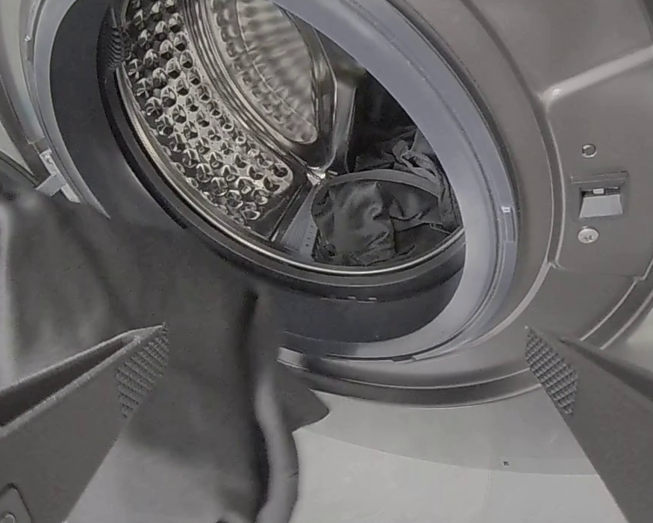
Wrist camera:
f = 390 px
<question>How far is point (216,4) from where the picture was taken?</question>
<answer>429 millimetres</answer>
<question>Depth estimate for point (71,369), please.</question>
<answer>79 millimetres</answer>
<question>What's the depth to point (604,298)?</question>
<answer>166 millimetres</answer>
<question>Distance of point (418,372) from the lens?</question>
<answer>309 millimetres</answer>
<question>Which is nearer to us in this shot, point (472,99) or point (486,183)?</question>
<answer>Point (472,99)</answer>
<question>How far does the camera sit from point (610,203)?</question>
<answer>126 millimetres</answer>
